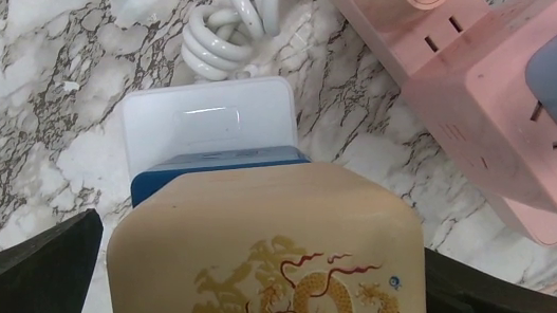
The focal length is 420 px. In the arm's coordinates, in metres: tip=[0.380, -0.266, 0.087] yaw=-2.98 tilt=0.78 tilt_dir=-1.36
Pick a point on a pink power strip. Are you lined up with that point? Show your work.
Pink power strip: at (457, 57)
Spot straight below the gripper: (222, 220)
Offset right in the image ≈ 0.086 m
Offset up in the image ≈ 0.059 m
Image right, in the arm's axes = (cos(yaw), sin(yaw)) = (cos(-2.98), sin(-2.98)) = (-0.987, -0.161)
Image up, in the arm's axes = (-sin(yaw), cos(yaw)) = (0.161, -0.987)
Move = offset right × image right + offset up × image up = 0.086 × (-0.987, -0.161) + 0.059 × (0.161, -0.987) = (-0.075, -0.072) m
New position = tip + move = (0.380, -0.266) + (-0.075, -0.072) = (0.305, -0.338) m
Length of the move = √((-0.075)² + (-0.072)²) = 0.104 m
Lined up (within 0.02 m)? 0.104 ≥ 0.02, so no
